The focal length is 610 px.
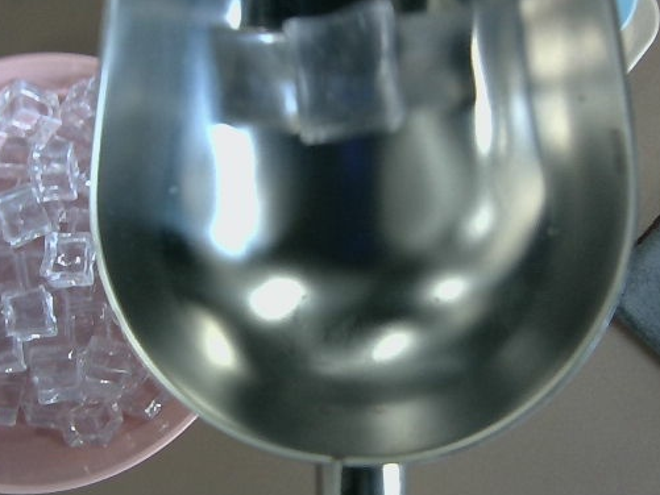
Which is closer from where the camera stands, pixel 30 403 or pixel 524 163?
pixel 524 163

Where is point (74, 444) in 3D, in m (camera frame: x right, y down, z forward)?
(-0.140, 0.108, 0.325)

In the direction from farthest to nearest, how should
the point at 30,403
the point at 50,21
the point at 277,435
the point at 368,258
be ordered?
the point at 50,21
the point at 30,403
the point at 368,258
the point at 277,435

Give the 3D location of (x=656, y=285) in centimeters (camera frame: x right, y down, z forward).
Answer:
(20.9, 2.4, 39.9)

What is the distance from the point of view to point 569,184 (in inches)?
4.94

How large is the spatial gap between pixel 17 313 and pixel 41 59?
152mm

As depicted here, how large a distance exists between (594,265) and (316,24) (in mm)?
75

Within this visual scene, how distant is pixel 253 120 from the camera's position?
0.131 metres

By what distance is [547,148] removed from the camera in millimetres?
127

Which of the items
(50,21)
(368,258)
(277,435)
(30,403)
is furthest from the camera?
(50,21)

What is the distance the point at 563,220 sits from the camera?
12.6 cm

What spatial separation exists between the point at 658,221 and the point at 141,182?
1.259 ft

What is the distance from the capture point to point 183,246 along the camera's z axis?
12.8cm

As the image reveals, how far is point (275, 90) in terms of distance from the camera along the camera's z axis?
0.429ft

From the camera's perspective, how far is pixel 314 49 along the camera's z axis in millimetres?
129

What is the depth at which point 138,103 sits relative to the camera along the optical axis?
12.6 centimetres

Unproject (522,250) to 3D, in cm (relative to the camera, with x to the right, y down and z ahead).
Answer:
(4.0, 0.1, 12.9)

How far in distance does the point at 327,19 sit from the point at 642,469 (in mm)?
365

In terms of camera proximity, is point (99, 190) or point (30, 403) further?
point (30, 403)

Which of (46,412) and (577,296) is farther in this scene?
(46,412)

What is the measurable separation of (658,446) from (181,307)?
1.199 ft

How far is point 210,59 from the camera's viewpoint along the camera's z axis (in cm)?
12.9

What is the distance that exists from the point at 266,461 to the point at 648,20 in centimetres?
38.2
